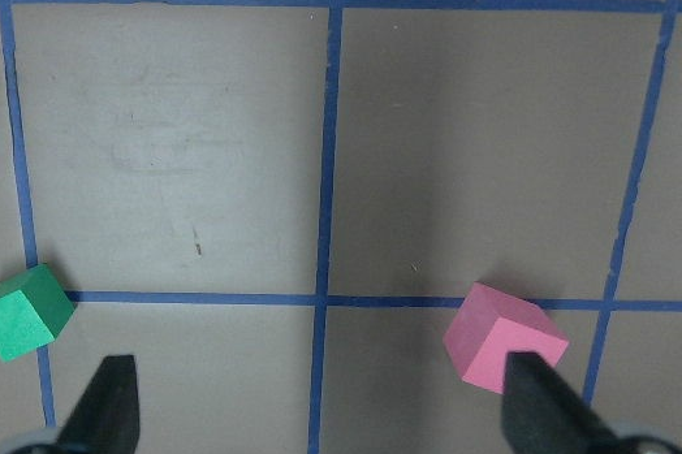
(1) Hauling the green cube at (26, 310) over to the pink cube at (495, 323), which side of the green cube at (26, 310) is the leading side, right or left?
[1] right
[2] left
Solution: [1]
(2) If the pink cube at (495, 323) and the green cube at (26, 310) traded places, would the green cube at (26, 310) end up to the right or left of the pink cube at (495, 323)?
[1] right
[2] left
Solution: [1]
